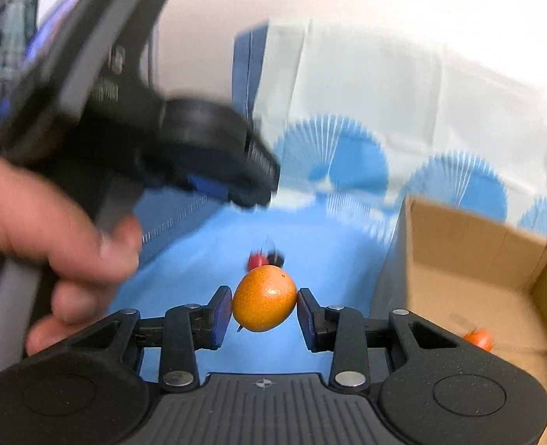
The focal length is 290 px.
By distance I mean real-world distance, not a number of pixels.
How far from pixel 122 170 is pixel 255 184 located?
6.4cm

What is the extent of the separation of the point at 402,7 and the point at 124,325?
0.858 m

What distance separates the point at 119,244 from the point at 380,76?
61.0cm

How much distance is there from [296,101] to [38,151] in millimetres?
600

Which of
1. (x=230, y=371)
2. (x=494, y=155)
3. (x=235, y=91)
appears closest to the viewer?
(x=230, y=371)

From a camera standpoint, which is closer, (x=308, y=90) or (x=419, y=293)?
(x=419, y=293)

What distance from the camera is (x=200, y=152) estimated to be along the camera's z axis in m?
0.102

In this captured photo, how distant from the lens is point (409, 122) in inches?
21.22

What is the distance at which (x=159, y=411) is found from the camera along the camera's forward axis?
0.146ft

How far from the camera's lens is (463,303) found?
334 millimetres

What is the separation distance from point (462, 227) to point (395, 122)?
293 mm

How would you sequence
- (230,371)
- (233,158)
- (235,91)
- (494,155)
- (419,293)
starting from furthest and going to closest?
1. (235,91)
2. (494,155)
3. (419,293)
4. (230,371)
5. (233,158)

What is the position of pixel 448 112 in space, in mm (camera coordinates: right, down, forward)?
(370, -232, 504)

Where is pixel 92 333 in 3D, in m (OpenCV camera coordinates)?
(-0.055, 0.034, 0.072)

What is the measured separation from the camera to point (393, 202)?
0.591 meters

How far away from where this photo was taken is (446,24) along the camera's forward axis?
52.9 centimetres

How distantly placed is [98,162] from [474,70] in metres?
0.692

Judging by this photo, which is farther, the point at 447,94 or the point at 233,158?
the point at 447,94

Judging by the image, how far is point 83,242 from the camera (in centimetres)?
8.1

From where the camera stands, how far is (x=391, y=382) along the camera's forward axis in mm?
54

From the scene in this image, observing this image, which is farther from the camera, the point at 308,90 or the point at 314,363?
the point at 308,90

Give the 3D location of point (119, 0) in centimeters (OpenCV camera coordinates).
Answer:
(-4.6, -6.8, 6.0)

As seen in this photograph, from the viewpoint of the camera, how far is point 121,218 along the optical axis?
117mm
